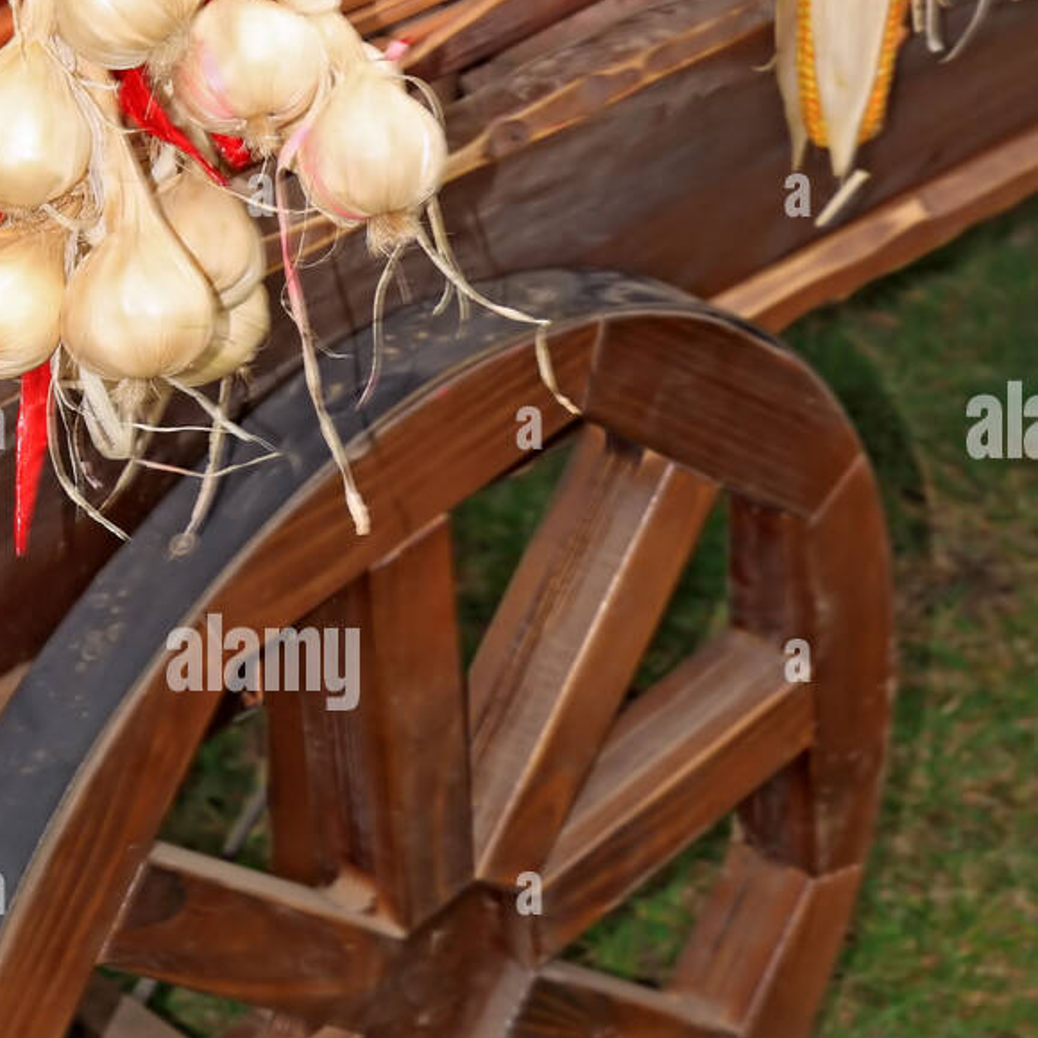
> What's the range from the camera to the red chili pepper near 31,444?
Options: 462 cm | 159 cm | 271 cm
159 cm
> Taking 100 cm as the threshold, is point 822,822 beyond it from the camera?
Options: Yes | No
Yes
> Estimate depth: point 877,1012.
Options: 121 cm | 251 cm
251 cm
> Point 822,822 and the red chili pepper near 31,444: distance?
Options: 68 cm | 20 cm | 11 cm | 37 cm
68 cm
> Between point 877,1012 and point 534,788, how far is it?
Options: 299 cm | 64 cm | 139 cm | 647 cm
64 cm
> What's the z-distance of point 534,788 from the camera?
Options: 120 cm | 312 cm | 194 cm
194 cm
> does point 709,432 sit further than 80 cm away from the lens
Options: No | Yes
Yes
